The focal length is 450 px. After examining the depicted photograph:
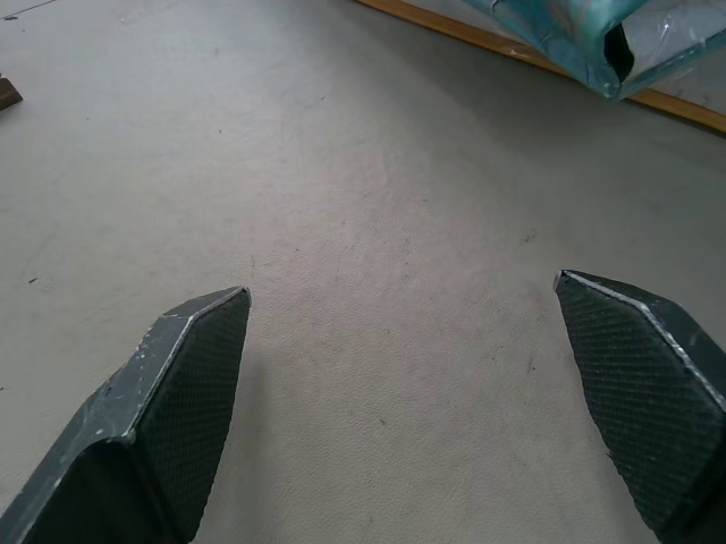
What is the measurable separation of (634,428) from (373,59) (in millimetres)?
159

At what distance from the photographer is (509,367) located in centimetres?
10.5

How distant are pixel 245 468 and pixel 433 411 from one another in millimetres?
42

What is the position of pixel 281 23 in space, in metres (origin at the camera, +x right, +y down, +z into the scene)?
(-0.036, -0.111, 0.196)

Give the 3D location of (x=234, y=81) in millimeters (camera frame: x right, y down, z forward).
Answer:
(-50, -75, 174)

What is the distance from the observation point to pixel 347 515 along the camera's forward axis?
8.9cm

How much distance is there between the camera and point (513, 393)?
101 mm

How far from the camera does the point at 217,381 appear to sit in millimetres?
80

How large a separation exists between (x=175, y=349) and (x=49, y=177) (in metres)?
0.118

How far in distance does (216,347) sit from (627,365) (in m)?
0.072

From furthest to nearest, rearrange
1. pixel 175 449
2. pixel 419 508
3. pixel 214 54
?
1. pixel 214 54
2. pixel 419 508
3. pixel 175 449

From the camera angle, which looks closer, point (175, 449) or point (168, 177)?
point (175, 449)

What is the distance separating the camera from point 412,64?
17.5 cm

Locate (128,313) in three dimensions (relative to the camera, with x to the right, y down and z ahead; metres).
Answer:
(-0.063, 0.011, 0.119)

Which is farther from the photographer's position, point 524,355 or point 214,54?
point 214,54

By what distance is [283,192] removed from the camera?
0.459 ft

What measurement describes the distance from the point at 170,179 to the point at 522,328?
0.382 ft

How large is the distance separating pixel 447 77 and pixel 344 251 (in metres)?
0.089

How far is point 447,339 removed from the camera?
4.30 inches

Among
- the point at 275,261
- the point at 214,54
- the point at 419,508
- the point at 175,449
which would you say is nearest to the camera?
the point at 175,449

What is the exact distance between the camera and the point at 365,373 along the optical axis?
106 millimetres

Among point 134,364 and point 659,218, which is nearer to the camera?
point 134,364

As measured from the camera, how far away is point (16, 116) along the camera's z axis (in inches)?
6.47
